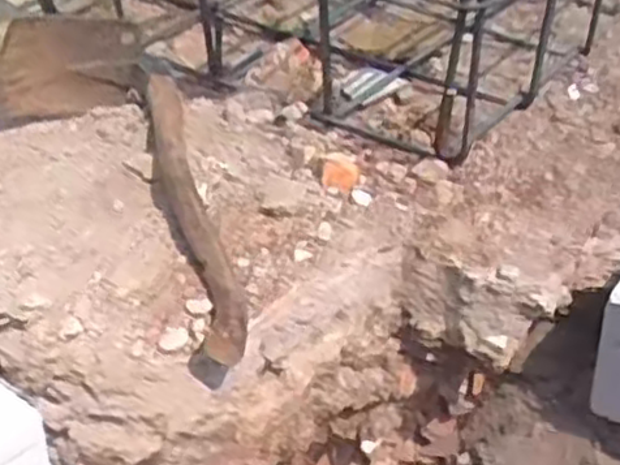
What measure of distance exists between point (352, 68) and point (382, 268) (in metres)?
0.548

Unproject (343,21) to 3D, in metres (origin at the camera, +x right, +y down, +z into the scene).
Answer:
(0.066, -0.405, 1.706)

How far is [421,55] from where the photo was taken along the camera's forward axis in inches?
60.79

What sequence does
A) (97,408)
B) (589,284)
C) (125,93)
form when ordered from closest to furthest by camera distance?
(97,408)
(589,284)
(125,93)

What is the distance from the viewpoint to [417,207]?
118.8cm

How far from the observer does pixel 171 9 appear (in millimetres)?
1737

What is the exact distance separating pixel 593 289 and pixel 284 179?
443 millimetres

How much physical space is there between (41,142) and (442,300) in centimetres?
64.0

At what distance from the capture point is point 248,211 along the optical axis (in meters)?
1.162

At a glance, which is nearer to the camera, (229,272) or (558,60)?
(229,272)

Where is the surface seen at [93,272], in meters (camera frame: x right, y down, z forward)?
(-0.255, 0.049, 1.048)

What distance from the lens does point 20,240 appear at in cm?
110.3

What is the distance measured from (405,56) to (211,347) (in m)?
0.816

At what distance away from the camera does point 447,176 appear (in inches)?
48.82

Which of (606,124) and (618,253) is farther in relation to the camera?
(606,124)

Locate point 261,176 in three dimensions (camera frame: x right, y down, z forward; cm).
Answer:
(-6.7, -7.7, 122.3)

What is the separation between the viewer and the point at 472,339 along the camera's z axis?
1079 millimetres

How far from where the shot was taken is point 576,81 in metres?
1.452

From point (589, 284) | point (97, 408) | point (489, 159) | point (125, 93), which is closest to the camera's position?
point (97, 408)

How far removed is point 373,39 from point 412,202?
0.524 metres

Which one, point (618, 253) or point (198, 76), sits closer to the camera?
point (618, 253)

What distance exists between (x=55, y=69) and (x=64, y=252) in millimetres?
355

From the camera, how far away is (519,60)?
1.530 metres
